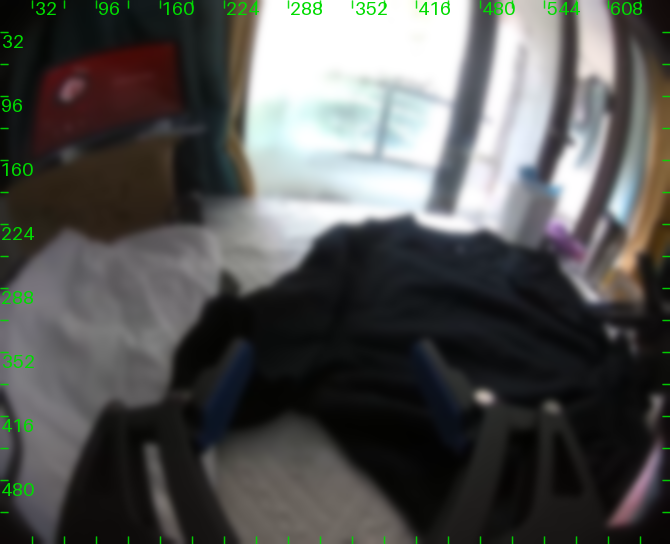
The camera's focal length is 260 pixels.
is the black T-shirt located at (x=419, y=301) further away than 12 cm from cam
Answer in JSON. {"estimate": true}
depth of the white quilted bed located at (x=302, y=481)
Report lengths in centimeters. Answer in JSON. {"estimate_cm": 12.2}
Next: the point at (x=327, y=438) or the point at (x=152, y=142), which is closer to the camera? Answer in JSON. {"estimate": "point at (x=327, y=438)"}
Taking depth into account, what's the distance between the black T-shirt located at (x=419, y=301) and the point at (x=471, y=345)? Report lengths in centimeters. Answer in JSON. {"estimate_cm": 7.4}
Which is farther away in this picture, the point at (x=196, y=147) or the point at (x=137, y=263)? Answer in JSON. {"estimate": "point at (x=196, y=147)"}
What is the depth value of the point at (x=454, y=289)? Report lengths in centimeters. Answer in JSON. {"estimate_cm": 28.1}
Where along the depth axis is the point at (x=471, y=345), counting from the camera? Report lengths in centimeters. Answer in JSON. {"estimate_cm": 21.7}
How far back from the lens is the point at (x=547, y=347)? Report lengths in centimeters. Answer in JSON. {"estimate_cm": 22.7}
